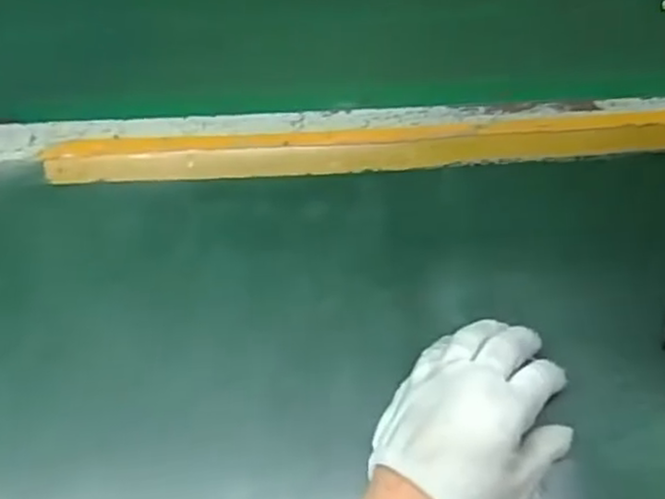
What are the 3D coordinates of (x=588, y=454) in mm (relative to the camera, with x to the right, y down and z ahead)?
(149, 115, 407)

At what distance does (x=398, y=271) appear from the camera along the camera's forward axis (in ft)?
1.563

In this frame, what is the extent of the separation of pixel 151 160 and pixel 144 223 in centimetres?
5.2

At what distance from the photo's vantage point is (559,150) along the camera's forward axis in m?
0.495

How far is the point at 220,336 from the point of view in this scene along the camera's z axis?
0.473m

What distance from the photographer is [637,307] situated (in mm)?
427

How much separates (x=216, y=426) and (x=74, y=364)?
105 millimetres

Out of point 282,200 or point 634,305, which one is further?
point 282,200

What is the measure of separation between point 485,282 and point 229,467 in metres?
0.192

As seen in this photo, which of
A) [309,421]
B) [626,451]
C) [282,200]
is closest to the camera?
[626,451]

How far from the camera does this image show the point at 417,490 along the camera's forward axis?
0.363 meters

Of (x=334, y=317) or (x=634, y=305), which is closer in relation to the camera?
(x=634, y=305)

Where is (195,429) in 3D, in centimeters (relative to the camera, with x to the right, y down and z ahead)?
(-8.0, 10.4, 45.1)

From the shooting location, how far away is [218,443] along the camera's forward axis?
17.62 inches

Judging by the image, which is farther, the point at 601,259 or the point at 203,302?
the point at 203,302

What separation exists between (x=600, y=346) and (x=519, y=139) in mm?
164

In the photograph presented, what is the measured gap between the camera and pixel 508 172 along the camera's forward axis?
0.490m

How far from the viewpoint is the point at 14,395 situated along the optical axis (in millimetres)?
478

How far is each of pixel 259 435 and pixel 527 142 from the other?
10.74 inches

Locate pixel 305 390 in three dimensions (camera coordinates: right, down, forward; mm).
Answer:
(-14, 84, 454)

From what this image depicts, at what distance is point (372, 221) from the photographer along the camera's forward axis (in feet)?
1.624

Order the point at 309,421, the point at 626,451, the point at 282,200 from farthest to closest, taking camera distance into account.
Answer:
the point at 282,200, the point at 309,421, the point at 626,451

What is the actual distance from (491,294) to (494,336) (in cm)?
5.6
